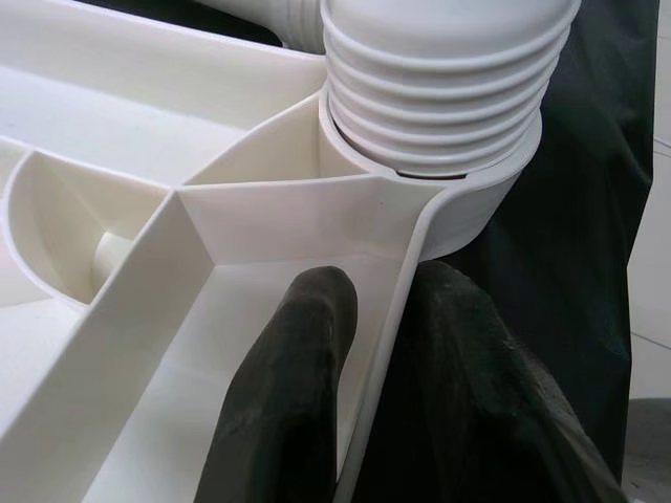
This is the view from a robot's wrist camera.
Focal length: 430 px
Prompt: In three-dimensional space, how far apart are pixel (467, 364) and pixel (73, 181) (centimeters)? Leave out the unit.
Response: 12.5

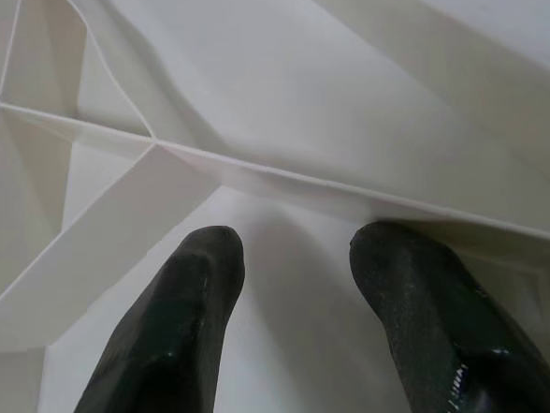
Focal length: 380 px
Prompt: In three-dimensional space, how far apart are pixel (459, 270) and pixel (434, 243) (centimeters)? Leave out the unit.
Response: 0.9

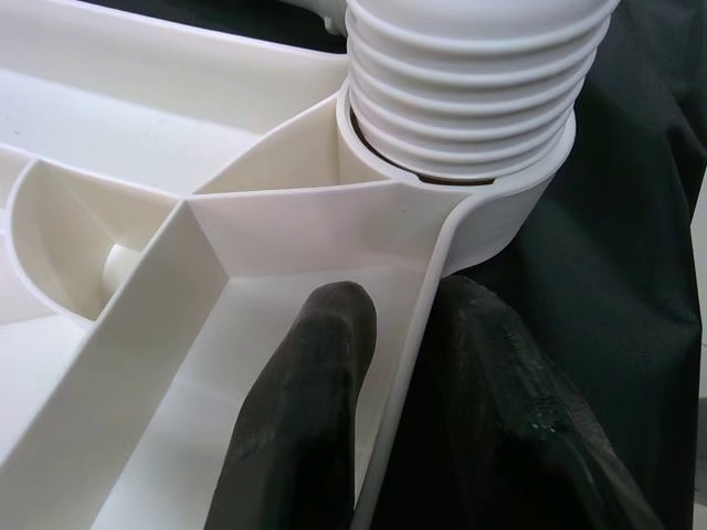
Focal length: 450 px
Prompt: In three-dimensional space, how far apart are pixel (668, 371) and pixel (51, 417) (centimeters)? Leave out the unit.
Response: 13.8

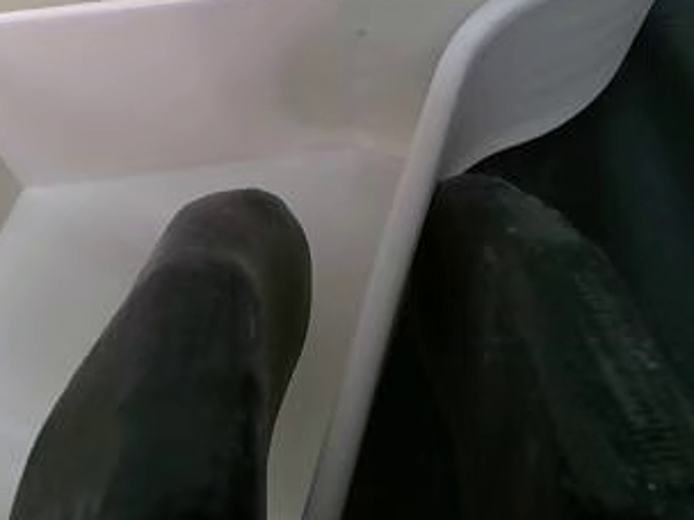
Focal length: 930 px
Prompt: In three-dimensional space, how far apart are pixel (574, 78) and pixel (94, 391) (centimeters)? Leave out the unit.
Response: 7.5

